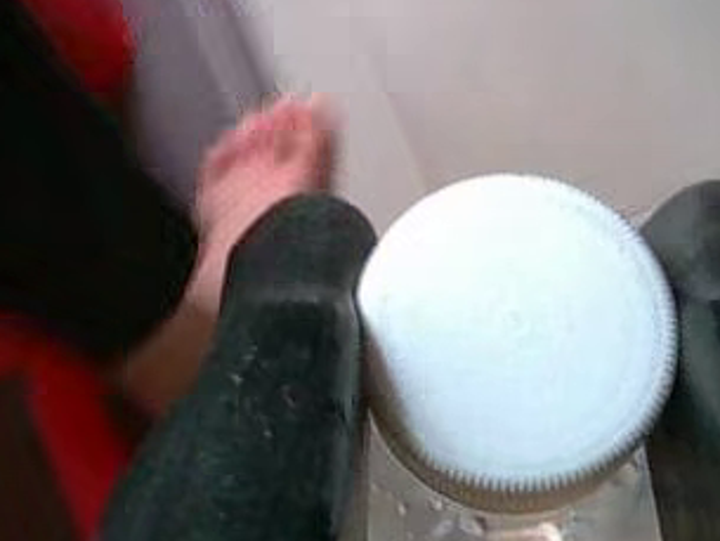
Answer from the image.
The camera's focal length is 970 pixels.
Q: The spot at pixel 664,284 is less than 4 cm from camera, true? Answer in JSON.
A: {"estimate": false}
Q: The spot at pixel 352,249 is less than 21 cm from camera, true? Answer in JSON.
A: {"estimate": true}
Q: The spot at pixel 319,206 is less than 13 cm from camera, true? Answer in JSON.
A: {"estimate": true}
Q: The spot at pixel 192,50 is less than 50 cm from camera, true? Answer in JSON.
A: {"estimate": false}
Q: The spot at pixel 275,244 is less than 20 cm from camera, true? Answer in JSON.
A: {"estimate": true}
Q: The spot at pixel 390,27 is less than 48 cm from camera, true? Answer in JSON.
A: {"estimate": false}
